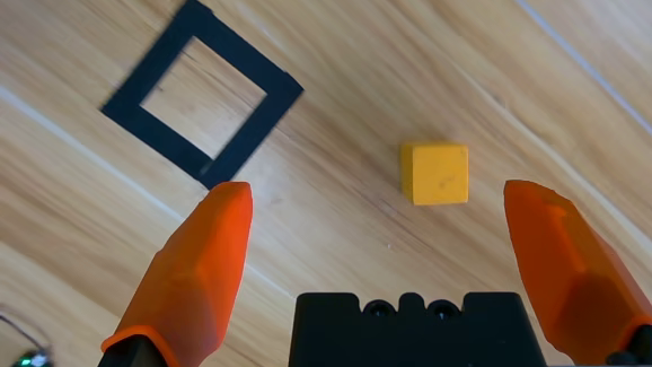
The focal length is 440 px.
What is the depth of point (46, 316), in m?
0.324
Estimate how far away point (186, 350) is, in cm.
9.7
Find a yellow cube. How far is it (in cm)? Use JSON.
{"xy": [434, 168], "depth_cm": 30.4}
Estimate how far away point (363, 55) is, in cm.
32.4
